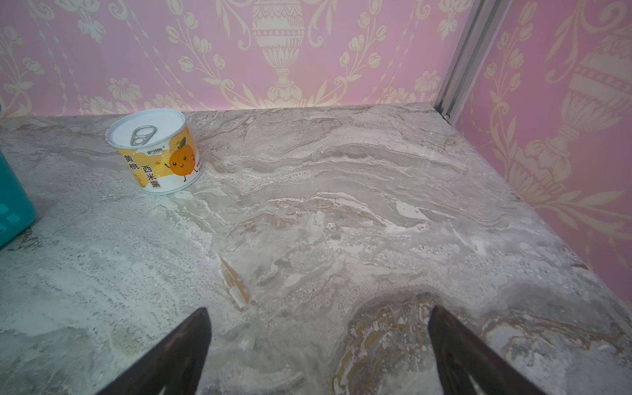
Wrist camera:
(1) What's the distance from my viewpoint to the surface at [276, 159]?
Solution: The surface at [276, 159] appears at a camera distance of 12 inches.
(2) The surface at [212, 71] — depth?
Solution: The distance between the lens and the surface at [212, 71] is 15 inches.
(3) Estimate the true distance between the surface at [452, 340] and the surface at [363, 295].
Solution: The estimated distance from the surface at [363, 295] to the surface at [452, 340] is 4 inches.
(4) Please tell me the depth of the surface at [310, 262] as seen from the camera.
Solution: From the viewpoint of this photo, the surface at [310, 262] is 8 inches away.
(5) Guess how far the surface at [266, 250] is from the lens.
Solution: From where the picture was taken, the surface at [266, 250] is about 8 inches away.
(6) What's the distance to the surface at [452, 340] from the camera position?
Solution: The depth at the surface at [452, 340] is 3 inches.
